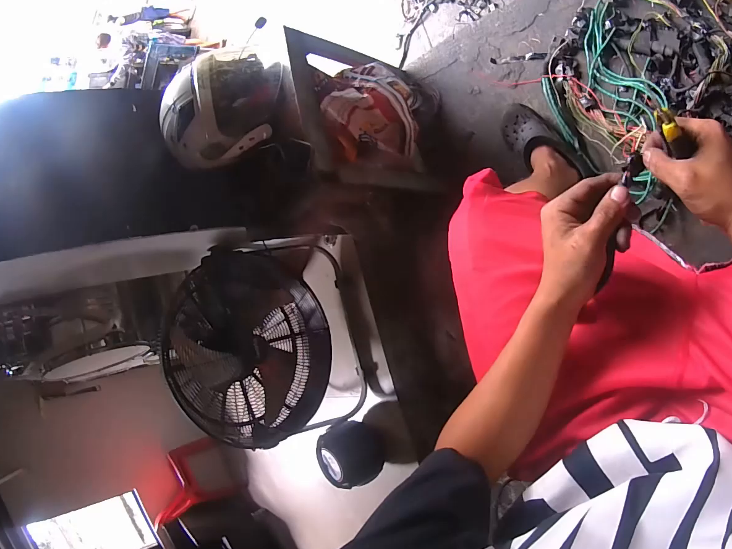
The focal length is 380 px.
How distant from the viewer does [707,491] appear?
6.36 inches

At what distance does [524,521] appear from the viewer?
284mm

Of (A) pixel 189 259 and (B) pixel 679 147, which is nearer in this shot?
(B) pixel 679 147

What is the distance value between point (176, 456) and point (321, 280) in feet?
7.222

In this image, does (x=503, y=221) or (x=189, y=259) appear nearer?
(x=503, y=221)

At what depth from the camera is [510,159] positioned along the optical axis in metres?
0.847

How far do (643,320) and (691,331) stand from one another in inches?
2.10

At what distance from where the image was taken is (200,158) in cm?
77.3

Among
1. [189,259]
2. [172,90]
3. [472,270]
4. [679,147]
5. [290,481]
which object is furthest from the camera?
[290,481]

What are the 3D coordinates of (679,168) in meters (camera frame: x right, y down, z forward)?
(0.215, -0.080, 0.194)

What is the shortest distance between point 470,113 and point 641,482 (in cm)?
94.3

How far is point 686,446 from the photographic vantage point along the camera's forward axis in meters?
0.213

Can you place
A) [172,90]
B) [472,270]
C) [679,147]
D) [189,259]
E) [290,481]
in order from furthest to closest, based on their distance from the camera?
[290,481], [189,259], [172,90], [472,270], [679,147]

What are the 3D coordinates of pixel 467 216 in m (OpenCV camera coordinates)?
(0.121, -0.071, 0.446)

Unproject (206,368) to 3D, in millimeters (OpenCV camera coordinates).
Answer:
(-436, 242, 945)

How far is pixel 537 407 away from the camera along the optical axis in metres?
0.318

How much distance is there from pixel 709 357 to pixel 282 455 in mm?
1972

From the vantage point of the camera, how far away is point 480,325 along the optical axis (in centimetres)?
39.9

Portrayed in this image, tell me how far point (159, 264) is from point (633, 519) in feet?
4.076

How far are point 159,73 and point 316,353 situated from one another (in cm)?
422.6

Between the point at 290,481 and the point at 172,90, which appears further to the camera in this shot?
the point at 290,481

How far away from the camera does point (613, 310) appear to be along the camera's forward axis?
1.072 feet

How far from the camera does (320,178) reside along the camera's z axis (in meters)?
0.731
